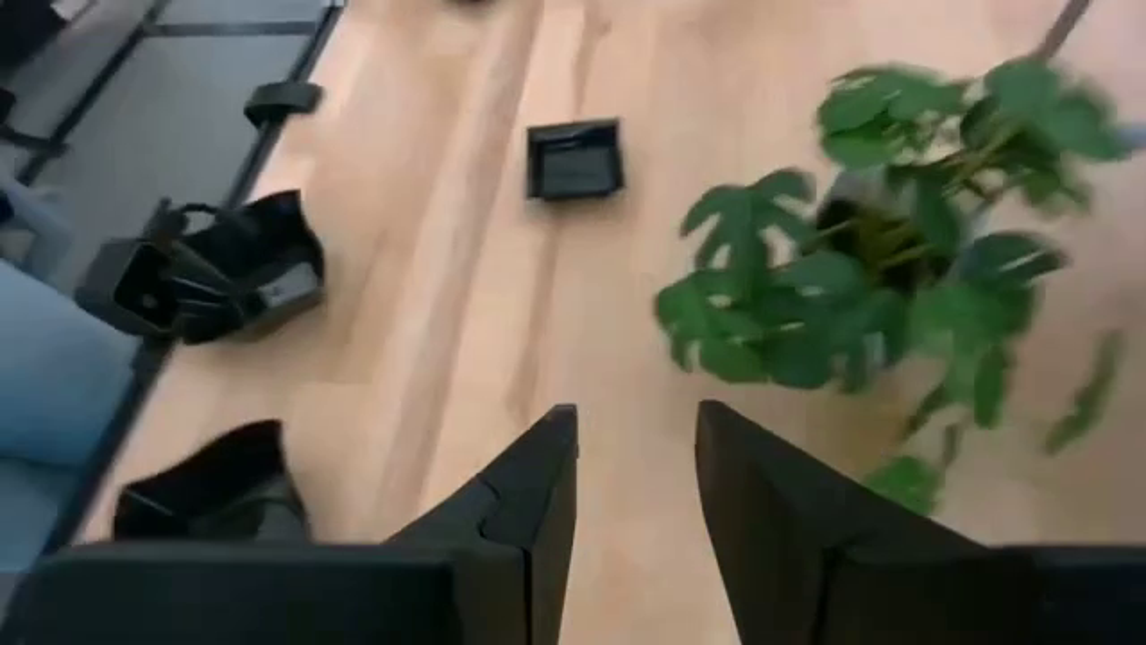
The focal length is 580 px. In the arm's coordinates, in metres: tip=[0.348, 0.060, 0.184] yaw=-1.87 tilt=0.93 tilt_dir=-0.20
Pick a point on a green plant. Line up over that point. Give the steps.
Green plant: at (896, 251)
Spot straight below the gripper: (655, 578)
Offset right in the picture ≈ 0.109 m
Offset up in the picture ≈ 0.109 m
Picture right, in the arm's axes = (cos(yaw), sin(yaw)) = (cos(-1.87), sin(-1.87)) = (-0.295, -0.956)
Picture up, in the arm's axes = (-sin(yaw), cos(yaw)) = (0.956, -0.295)
Move = offset right × picture right + offset up × picture up = 0.109 × (-0.295, -0.956) + 0.109 × (0.956, -0.295) = (0.072, -0.136) m
Goal = tip + move = (0.348, 0.060) + (0.072, -0.136) = (0.420, -0.076) m
Length of the move = √(0.072² + (-0.136)²) = 0.154 m
Lined up already (within 0.02 m)? 0.154 ≥ 0.02, so no
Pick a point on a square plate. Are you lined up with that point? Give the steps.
Square plate: at (577, 162)
Spot straight below the gripper: (655, 578)
Offset right in the picture ≈ -0.032 m
Offset up in the picture ≈ 0.249 m
Picture right, in the arm's axes = (cos(yaw), sin(yaw)) = (cos(-1.87), sin(-1.87)) = (-0.295, -0.956)
Picture up, in the arm's axes = (-sin(yaw), cos(yaw)) = (0.956, -0.295)
Move = offset right × picture right + offset up × picture up = -0.032 × (-0.295, -0.956) + 0.249 × (0.956, -0.295) = (0.247, -0.043) m
Goal = tip + move = (0.348, 0.060) + (0.247, -0.043) = (0.595, 0.017) m
Length of the move = √(0.247² + (-0.043)²) = 0.251 m
Lined up (within 0.02 m)? 0.251 ≥ 0.02, so no
